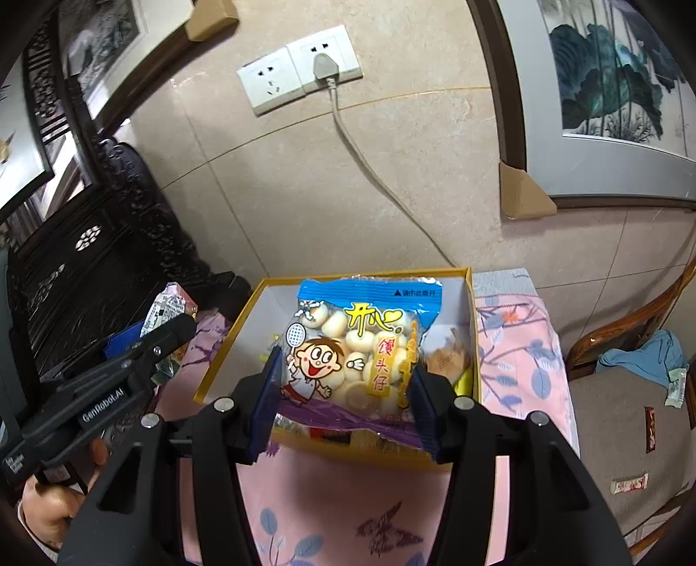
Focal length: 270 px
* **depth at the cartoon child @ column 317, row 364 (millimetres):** 110
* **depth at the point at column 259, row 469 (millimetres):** 305
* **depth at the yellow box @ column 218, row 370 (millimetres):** 327
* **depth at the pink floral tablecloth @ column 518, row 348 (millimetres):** 326
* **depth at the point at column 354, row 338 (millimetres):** 112
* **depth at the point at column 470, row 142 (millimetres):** 320
